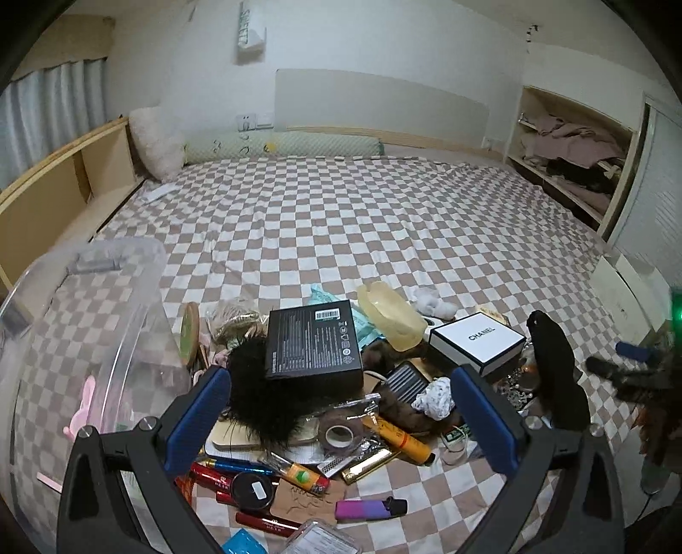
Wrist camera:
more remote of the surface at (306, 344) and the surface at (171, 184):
the surface at (171, 184)
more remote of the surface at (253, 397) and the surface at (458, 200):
the surface at (458, 200)
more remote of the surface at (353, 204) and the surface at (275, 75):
the surface at (275, 75)
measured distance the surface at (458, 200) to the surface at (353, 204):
39 cm
